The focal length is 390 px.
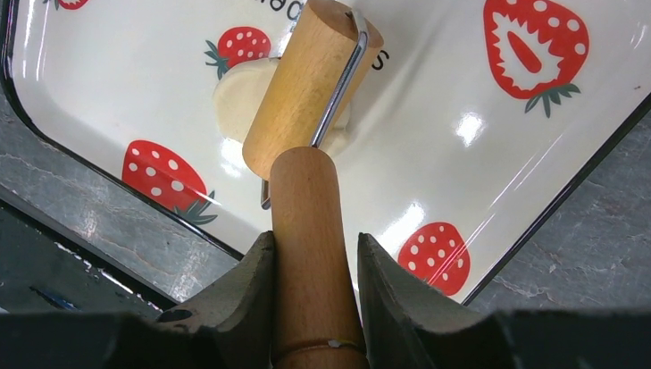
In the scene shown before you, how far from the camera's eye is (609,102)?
0.199m

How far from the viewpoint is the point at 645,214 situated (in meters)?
0.215

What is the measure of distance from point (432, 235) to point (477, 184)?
43 mm

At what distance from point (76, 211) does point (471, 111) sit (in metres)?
0.312

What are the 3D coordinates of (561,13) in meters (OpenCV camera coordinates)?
(0.117, -0.085, 0.192)

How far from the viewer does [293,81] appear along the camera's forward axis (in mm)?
181

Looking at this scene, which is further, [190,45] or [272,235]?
[190,45]

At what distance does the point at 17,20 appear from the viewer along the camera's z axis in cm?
26.7

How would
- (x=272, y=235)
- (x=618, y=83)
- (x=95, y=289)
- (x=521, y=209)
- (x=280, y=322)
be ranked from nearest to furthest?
(x=280, y=322) → (x=272, y=235) → (x=618, y=83) → (x=521, y=209) → (x=95, y=289)

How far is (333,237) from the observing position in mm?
134

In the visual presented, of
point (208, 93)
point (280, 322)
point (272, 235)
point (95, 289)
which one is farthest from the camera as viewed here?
point (95, 289)

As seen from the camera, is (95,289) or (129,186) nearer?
(129,186)

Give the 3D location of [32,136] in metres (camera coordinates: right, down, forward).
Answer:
(-0.229, -0.038, 0.301)

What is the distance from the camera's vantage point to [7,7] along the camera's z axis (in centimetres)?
26.5

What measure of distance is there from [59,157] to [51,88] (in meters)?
0.055

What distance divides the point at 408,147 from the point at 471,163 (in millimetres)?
38

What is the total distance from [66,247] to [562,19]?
1.300 feet

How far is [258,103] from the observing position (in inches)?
9.60

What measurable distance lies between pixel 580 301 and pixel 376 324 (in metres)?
0.210

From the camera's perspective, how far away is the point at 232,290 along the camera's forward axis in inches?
3.48

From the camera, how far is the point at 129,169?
28.6 centimetres

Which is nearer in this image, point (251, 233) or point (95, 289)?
point (251, 233)

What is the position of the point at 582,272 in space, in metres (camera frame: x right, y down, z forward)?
(0.160, 0.054, 0.235)
